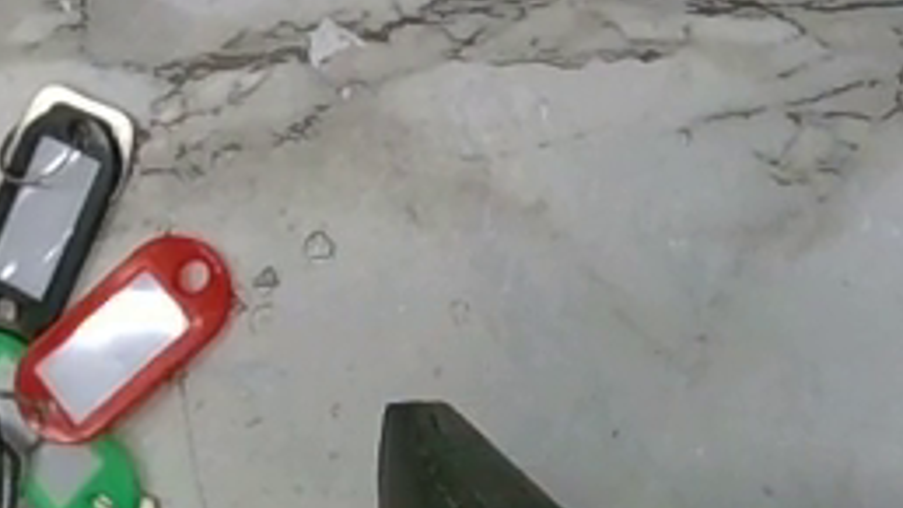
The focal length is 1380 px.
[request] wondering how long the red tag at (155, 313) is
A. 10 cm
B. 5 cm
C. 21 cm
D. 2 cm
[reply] B.
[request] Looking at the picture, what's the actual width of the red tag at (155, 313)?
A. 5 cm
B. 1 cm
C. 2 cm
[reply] C.
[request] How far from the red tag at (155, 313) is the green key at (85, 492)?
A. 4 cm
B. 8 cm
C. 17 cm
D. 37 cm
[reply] A.
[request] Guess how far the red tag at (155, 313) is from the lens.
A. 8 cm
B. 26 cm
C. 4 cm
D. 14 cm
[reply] B.
